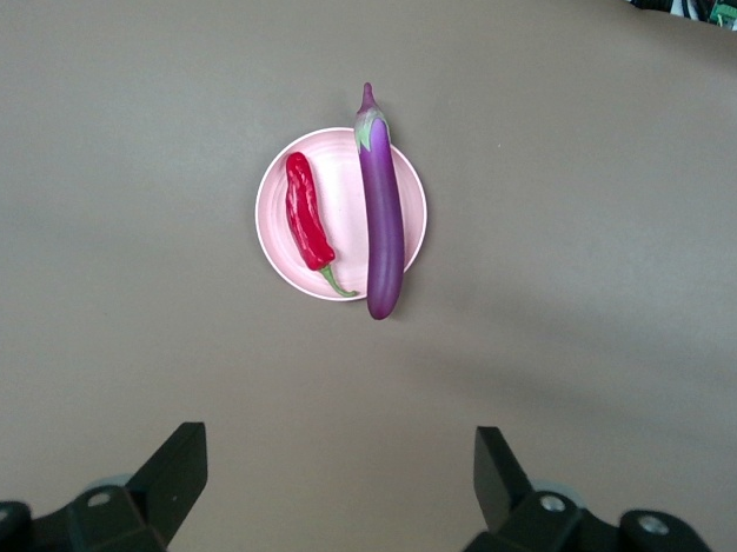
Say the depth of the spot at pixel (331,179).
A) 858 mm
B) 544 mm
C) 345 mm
B
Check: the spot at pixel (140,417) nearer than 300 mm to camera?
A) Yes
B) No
B
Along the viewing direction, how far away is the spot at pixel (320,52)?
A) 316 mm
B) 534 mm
B
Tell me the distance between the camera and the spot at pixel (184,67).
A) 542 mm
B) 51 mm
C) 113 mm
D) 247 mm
A
